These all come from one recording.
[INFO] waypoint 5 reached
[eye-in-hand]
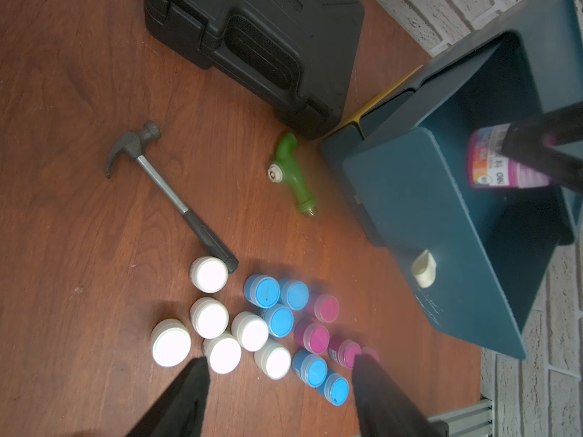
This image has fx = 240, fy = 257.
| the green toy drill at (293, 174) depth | 31.9 cm |
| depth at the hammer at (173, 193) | 25.2 cm |
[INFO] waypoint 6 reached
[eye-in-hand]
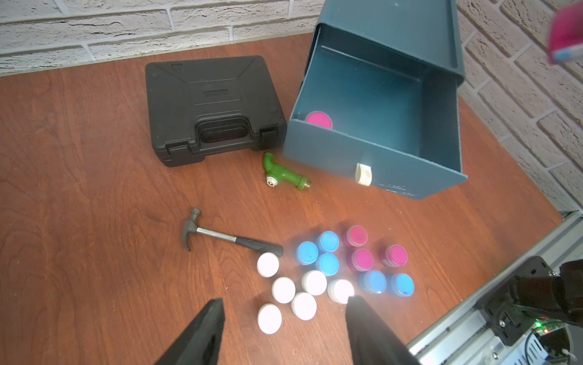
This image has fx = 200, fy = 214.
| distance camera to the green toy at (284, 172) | 39.0 cm |
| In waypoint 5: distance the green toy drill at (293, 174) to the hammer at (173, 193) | 14.6 cm |
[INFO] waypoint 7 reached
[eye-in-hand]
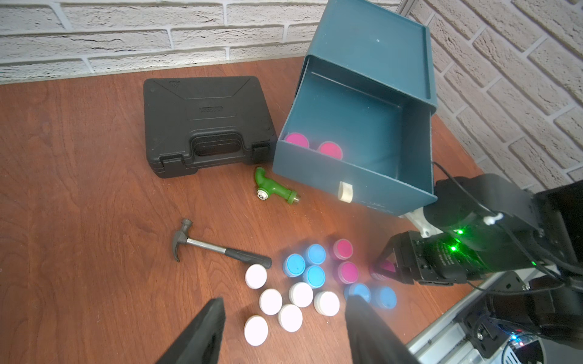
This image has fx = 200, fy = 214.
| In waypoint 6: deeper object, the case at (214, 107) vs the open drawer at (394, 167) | The case |
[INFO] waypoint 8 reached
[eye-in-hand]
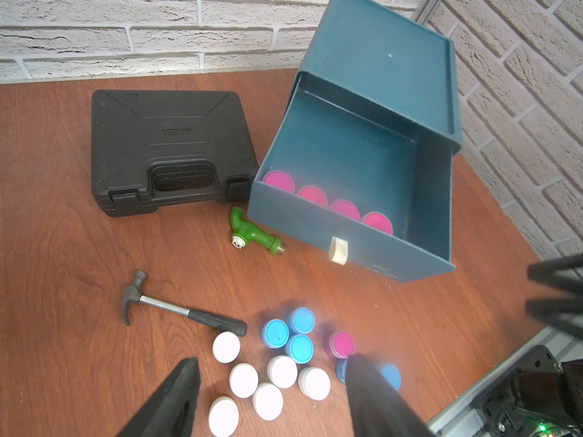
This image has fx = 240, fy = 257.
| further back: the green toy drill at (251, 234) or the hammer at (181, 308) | The green toy drill |
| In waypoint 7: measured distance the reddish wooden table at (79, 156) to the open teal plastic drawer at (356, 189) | 49.7 cm |
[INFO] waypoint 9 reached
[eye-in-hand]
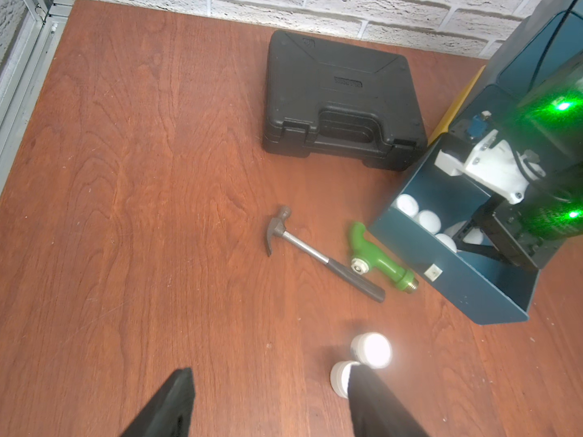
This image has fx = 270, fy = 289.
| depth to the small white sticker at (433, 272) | 35.6 cm |
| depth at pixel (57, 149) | 34.2 cm |
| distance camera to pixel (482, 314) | 35.5 cm |
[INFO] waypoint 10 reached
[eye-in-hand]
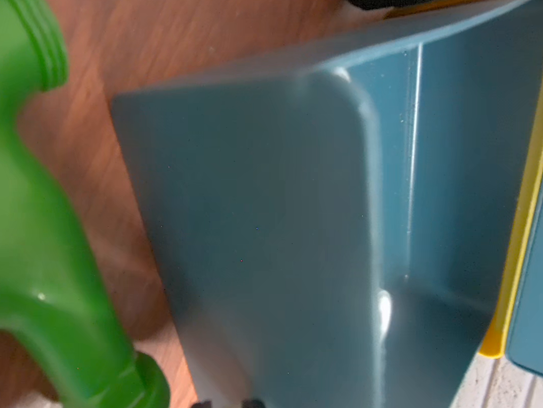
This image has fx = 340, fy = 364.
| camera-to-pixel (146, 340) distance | 10.5 cm |
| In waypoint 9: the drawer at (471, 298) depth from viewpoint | 34.8 cm |
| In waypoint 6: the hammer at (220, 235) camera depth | 34.4 cm |
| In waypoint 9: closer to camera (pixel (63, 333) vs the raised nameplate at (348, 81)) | Pixel (63, 333) |
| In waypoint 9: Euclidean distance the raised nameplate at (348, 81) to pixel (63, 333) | 45.9 cm |
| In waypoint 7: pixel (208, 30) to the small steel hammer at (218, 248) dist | 49.0 cm |
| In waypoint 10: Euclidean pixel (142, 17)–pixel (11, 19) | 3.7 cm |
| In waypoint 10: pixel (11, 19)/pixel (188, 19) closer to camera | Pixel (11, 19) |
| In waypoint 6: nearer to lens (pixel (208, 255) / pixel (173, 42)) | Pixel (208, 255) |
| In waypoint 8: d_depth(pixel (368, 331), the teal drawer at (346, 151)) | 7.0 cm |
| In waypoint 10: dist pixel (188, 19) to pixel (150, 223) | 5.7 cm |
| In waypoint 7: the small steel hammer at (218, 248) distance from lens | 35.2 cm |
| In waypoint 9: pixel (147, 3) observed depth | 49.0 cm |
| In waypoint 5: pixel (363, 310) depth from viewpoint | 40.1 cm |
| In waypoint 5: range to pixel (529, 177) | 17.9 cm |
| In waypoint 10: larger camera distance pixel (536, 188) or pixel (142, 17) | Pixel (536, 188) |
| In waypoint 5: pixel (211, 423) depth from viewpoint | 26.3 cm |
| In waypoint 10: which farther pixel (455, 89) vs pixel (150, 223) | Pixel (455, 89) |
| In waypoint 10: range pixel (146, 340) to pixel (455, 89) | 19.5 cm |
